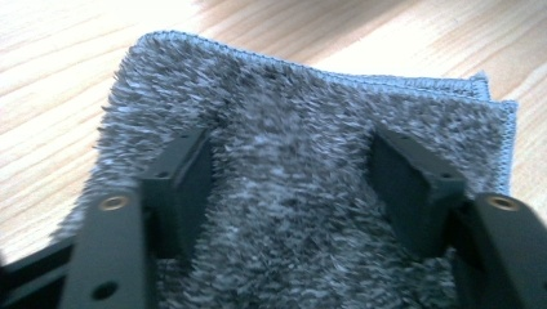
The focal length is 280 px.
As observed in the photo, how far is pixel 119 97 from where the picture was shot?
0.101 m

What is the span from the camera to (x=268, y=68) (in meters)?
0.106

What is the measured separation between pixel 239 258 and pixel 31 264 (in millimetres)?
50

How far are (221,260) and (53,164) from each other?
8.0cm

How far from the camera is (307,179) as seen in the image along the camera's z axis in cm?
9.4

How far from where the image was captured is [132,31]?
14.0cm

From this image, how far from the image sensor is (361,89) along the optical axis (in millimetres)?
108

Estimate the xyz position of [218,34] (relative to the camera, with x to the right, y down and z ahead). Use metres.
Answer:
(-0.027, -0.061, 0.141)

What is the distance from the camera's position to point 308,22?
0.479 feet

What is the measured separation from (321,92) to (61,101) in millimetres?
113

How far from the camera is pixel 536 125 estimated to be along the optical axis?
0.404ft

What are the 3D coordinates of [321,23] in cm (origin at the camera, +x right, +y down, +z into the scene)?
(2.6, -6.8, 14.6)

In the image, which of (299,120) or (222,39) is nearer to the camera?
(299,120)

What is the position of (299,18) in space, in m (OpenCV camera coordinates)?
(0.015, -0.072, 0.147)

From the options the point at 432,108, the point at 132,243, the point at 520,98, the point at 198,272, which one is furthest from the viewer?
the point at 520,98

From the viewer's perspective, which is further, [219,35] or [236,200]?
[219,35]

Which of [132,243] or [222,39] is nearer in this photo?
[132,243]

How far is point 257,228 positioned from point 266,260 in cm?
1.0

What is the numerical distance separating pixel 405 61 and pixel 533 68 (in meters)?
0.063

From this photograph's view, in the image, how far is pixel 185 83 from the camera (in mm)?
102

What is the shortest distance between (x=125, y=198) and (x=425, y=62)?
0.466 feet

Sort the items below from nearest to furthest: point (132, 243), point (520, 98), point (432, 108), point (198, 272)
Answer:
point (132, 243) < point (198, 272) < point (432, 108) < point (520, 98)

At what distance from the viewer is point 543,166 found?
11.4 cm
